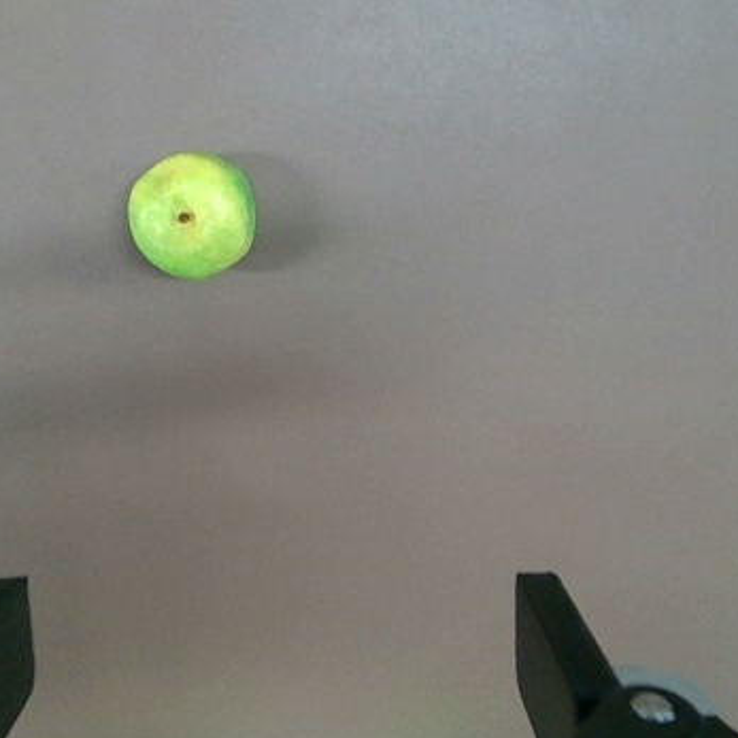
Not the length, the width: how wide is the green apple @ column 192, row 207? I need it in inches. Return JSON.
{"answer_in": 3.0}
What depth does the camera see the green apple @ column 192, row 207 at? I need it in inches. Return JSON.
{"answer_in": 19.7}
